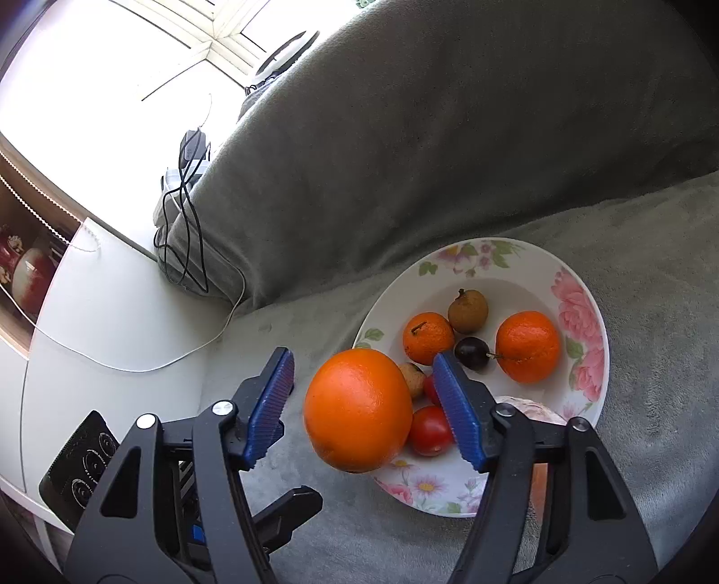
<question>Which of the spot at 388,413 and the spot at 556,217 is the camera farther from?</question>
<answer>spot at 556,217</answer>
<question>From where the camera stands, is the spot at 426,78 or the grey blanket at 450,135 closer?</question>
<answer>spot at 426,78</answer>
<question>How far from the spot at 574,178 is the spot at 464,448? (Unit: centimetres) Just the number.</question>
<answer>20.6</answer>
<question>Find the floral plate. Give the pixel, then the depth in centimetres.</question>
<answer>580,292, 11.7 cm</answer>
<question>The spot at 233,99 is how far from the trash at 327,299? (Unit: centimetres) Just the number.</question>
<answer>no trash in this image</answer>
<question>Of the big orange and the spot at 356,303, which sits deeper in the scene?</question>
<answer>spot at 356,303</answer>
